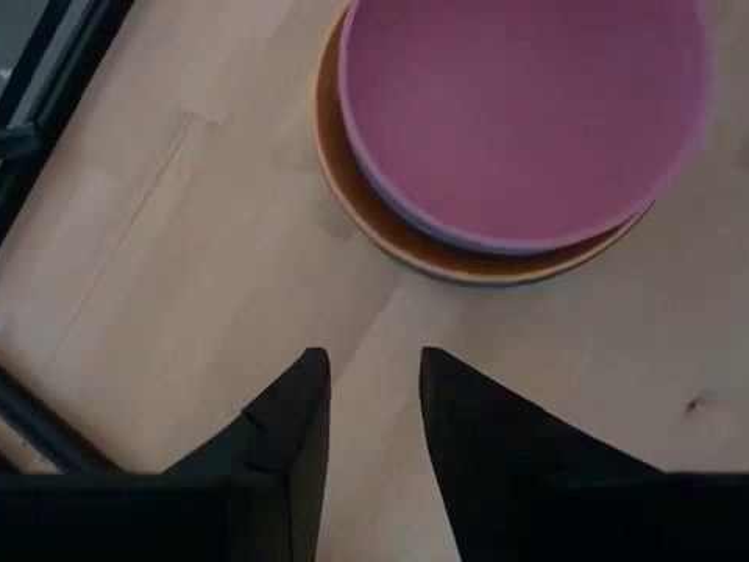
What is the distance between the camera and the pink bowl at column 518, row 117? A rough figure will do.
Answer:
22 cm
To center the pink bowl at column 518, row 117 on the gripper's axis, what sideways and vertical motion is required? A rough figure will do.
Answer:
7 cm to the right / 5 cm up
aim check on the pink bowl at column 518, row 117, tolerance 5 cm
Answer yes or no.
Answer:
no
